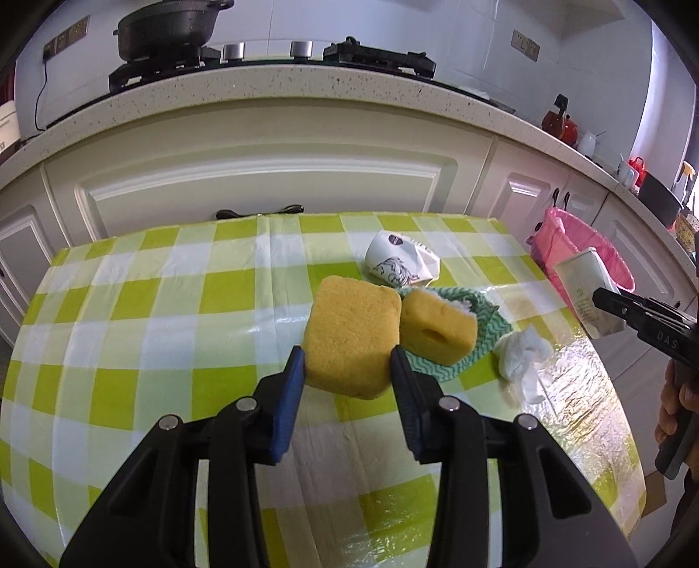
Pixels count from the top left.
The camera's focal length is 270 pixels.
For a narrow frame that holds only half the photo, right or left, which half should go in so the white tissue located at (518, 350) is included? right
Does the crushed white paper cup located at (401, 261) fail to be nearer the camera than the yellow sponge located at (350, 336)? yes
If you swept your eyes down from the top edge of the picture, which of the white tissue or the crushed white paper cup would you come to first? the crushed white paper cup
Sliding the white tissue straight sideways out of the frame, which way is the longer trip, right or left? left
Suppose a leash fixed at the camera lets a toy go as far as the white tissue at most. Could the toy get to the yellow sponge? yes
